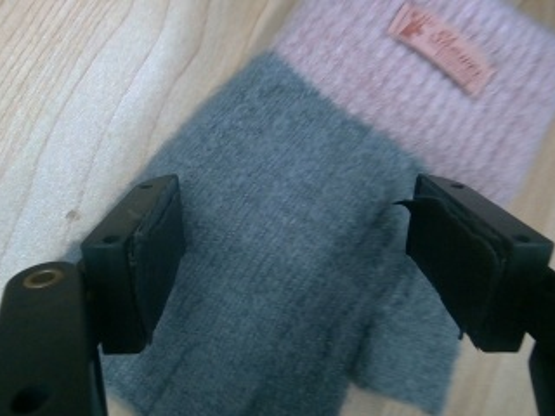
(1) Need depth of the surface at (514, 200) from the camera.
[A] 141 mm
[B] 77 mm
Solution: A
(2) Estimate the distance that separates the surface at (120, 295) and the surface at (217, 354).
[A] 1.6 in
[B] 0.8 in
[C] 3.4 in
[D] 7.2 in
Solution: A
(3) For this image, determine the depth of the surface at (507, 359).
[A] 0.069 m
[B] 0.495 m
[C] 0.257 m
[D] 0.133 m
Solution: D
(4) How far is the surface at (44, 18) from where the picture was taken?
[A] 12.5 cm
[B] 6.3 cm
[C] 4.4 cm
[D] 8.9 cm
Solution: A
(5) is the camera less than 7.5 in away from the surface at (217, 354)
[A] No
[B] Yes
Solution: B
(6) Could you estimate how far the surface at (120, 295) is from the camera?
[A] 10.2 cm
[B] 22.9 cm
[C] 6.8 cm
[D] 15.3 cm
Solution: C
